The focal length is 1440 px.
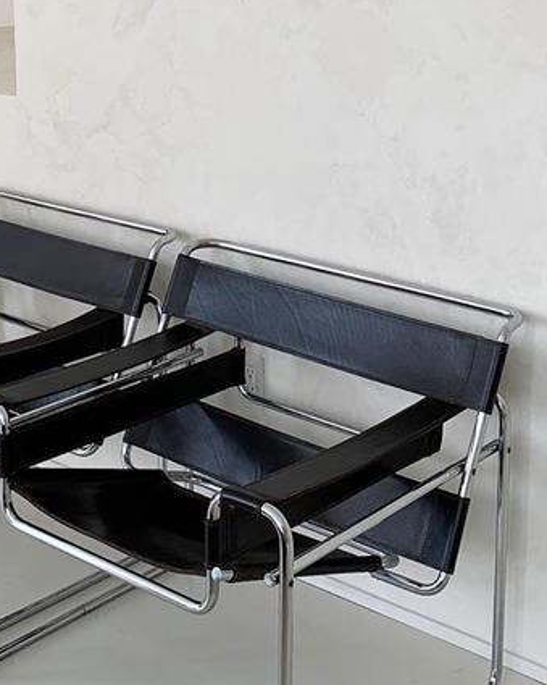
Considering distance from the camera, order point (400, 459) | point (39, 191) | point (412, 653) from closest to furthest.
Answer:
point (400, 459), point (412, 653), point (39, 191)

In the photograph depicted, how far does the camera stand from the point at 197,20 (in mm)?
2748

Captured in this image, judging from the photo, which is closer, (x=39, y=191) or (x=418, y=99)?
(x=418, y=99)

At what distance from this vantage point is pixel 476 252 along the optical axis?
248 centimetres

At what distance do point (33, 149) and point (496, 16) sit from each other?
1249mm

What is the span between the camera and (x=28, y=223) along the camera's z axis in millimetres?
3248

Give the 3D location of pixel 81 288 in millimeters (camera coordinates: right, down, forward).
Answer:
(-397, -112, 2980)

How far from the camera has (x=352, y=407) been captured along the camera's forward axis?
2739 mm

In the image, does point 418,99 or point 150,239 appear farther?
point 150,239

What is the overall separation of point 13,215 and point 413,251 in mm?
1121

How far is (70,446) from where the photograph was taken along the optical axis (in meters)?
2.42

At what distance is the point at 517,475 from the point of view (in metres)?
2.53

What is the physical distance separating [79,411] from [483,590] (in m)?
0.80

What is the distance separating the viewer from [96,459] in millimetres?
3307

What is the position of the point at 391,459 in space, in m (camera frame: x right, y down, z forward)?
(0.18, 0.18, 2.23)

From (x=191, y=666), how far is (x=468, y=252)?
87cm

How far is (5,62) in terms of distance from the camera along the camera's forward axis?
3851mm

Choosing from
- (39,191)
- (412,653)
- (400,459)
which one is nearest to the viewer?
(400,459)

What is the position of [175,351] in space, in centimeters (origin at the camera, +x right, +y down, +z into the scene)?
(-19, 2, 275)

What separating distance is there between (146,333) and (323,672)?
88 cm

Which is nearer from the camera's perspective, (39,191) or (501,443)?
(501,443)

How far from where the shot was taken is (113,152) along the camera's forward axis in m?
3.02

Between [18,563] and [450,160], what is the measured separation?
48.4 inches
